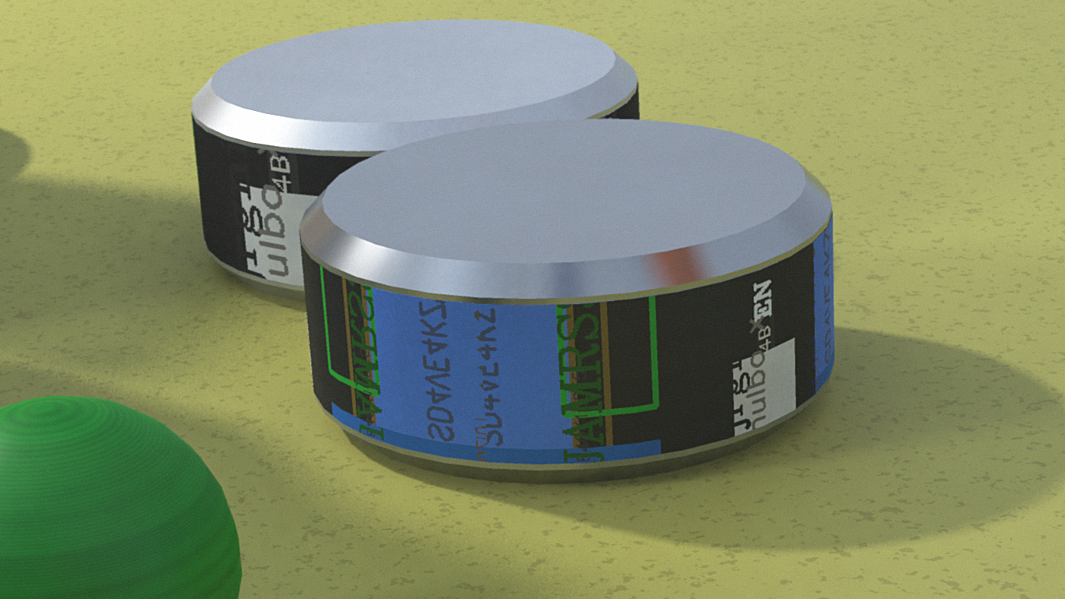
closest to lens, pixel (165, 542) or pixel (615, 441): Pixel (165, 542).
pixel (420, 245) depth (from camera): 372 mm.
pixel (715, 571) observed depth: 343 mm.
